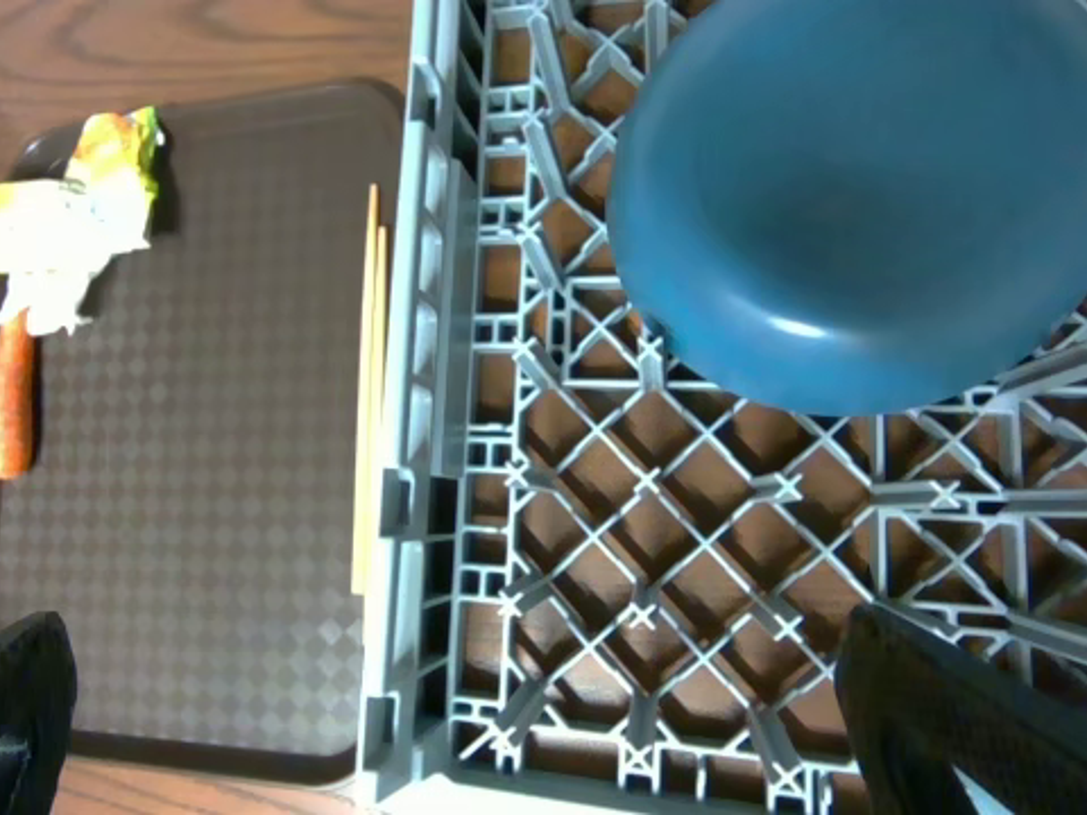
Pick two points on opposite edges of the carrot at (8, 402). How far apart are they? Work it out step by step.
Physical size: about 10.5 cm
Opposite edges: (6, 479), (11, 320)
Size in pixels = sqrt((11 - 6)^2 + (479 - 320)^2) = 159 px
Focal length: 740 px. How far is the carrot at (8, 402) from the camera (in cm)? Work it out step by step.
Distance = focal length * physical size / size in pixels = 740 * 10.5 / 159 = 48.9 cm
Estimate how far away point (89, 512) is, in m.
0.468
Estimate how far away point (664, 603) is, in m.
0.363
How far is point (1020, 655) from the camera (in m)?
0.313
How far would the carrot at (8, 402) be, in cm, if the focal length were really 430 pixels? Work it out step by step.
Distance = focal length * physical size / size in pixels = 430 * 10.5 / 159 = 28.4 cm
